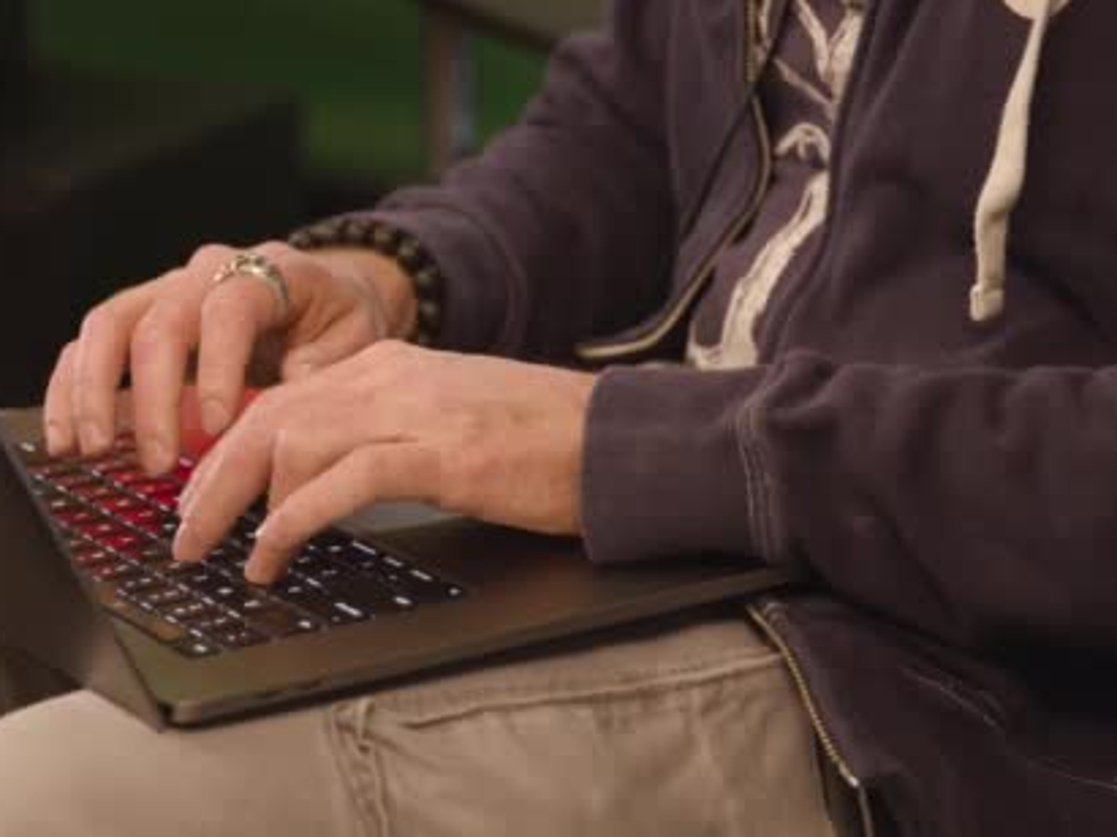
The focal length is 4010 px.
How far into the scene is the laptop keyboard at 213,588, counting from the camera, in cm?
approx. 158.5cm
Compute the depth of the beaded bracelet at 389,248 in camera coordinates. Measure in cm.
approx. 192.3cm
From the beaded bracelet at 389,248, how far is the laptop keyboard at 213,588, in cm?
approx. 37.3cm
